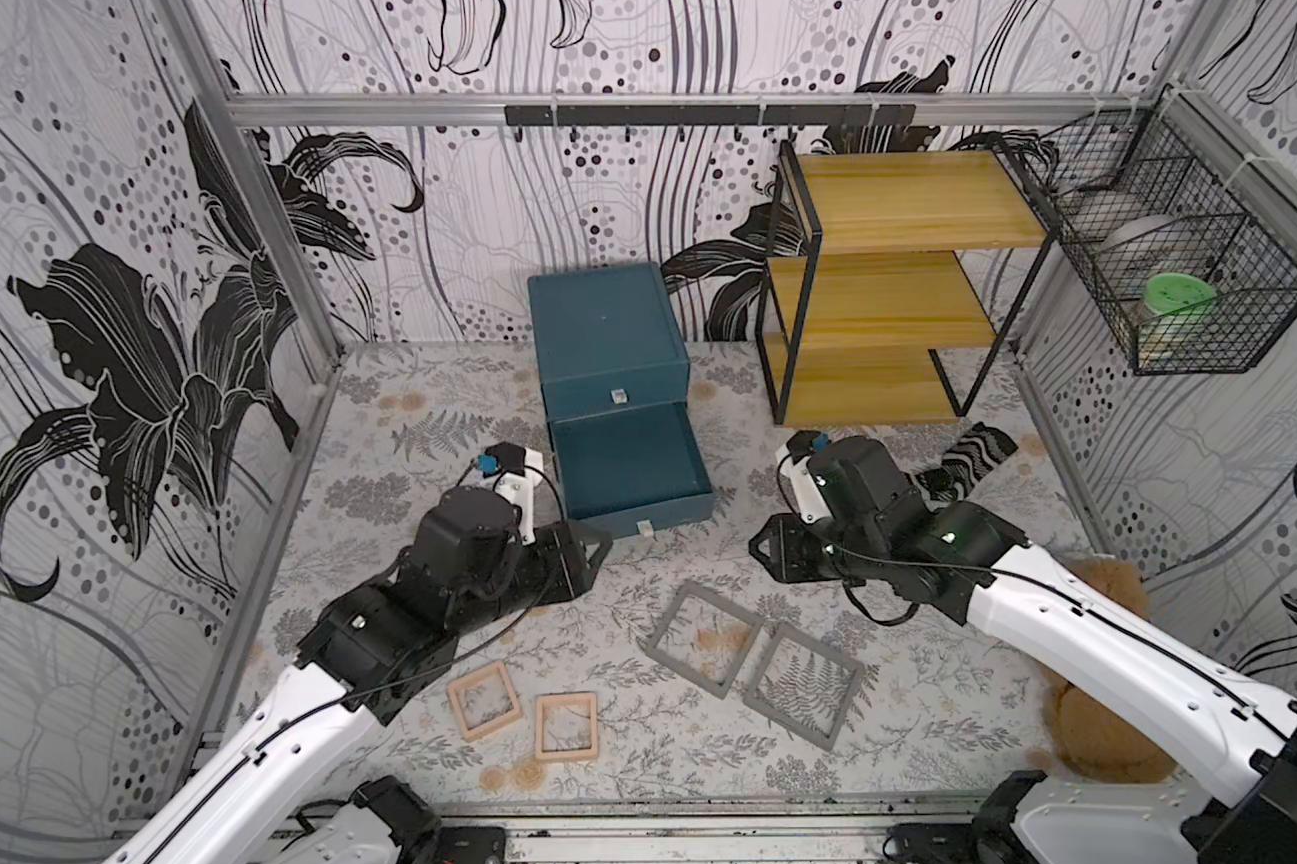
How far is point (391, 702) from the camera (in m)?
0.496
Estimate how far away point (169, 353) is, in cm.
86.1
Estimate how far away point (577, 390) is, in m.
0.920
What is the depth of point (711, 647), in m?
0.904
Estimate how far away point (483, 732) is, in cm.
83.5
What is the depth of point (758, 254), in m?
1.135
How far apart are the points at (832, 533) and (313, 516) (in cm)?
73.6
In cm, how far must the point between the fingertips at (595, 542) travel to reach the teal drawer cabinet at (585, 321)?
34.8
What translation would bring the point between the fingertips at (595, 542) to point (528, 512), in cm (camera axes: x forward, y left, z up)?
-8.4, 5.3, 4.1
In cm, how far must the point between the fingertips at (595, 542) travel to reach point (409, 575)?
22.6
